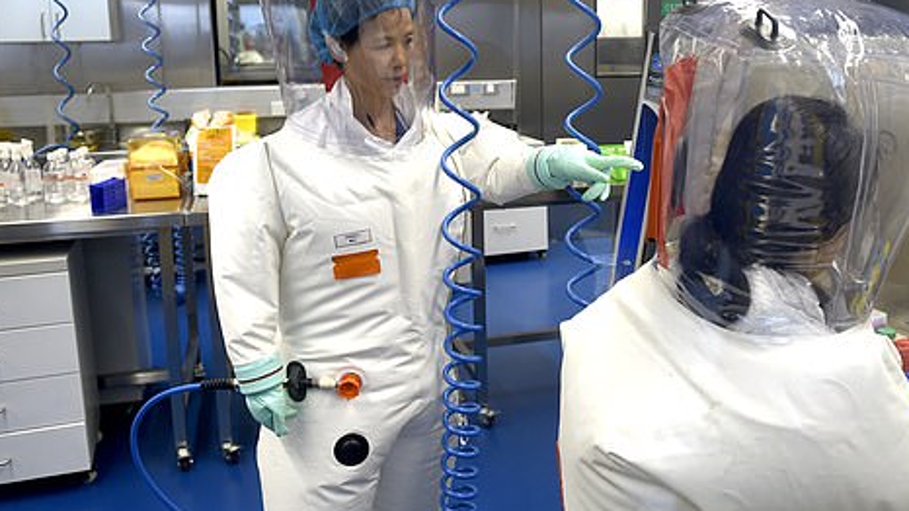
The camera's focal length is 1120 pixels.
> Need the closer of the blue glove at x=576, y=168 and the clear face shield at x=796, y=149 to the camera.
clear face shield
> Point x=396, y=291 and point x=8, y=268: distance, in feet?
4.6
> Quick one: depth of the sleeve of protective suit at x=246, y=252, in feet?
6.6
